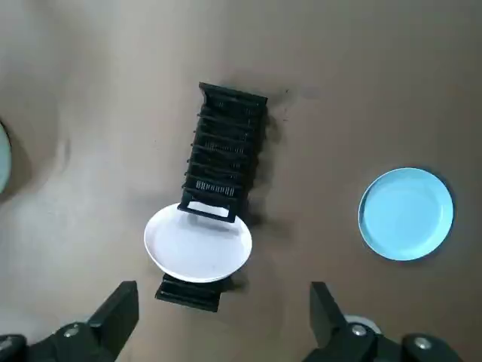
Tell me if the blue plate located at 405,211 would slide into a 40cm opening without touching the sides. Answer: Yes.
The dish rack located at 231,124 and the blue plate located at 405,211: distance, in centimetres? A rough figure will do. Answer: Looks like 38cm.
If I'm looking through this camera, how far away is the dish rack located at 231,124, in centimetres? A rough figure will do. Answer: About 54cm from the camera.
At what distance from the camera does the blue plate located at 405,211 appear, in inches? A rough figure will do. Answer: Somewhere near 23in.
